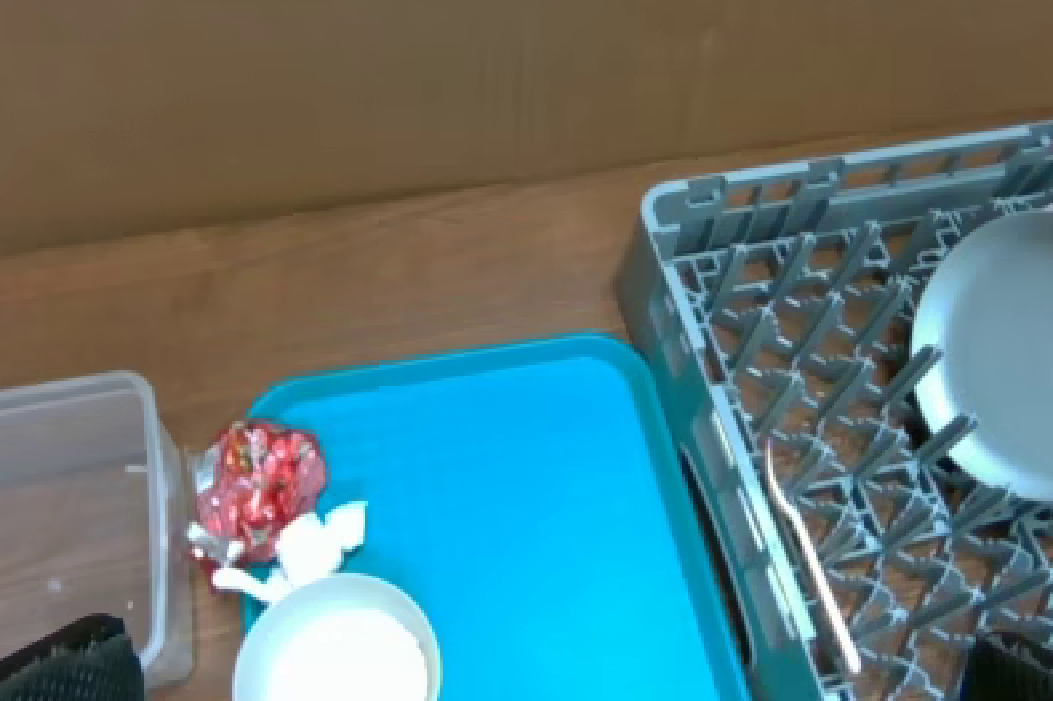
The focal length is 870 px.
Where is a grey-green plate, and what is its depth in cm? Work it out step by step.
Position in the image: (1043, 310)
Edge pixels: (1047, 214), (1047, 499)
Apparent size = 499 − 214 = 285 px
Actual size ≈ 18.0 cm
Depth = focal length × actual size ÷ apparent size = 870 × 18.0 ÷ 285 = 54.9 cm
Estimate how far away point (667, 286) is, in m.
0.59
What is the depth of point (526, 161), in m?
0.73
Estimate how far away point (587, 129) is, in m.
0.71
